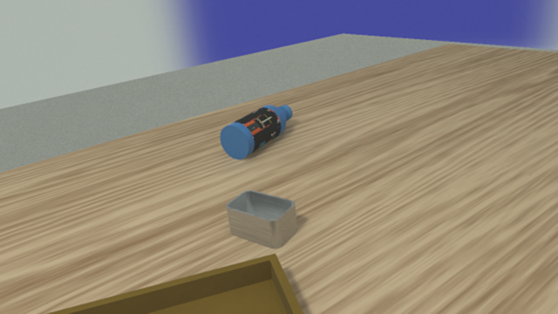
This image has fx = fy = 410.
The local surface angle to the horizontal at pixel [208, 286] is 90°.
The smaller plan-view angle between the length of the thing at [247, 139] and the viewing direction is 35°.
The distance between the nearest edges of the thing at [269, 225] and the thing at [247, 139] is 161 mm.
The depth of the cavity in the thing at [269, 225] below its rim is 34 mm.
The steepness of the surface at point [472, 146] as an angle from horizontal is 0°.
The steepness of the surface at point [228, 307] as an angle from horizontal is 0°.
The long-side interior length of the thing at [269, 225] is 69 mm.
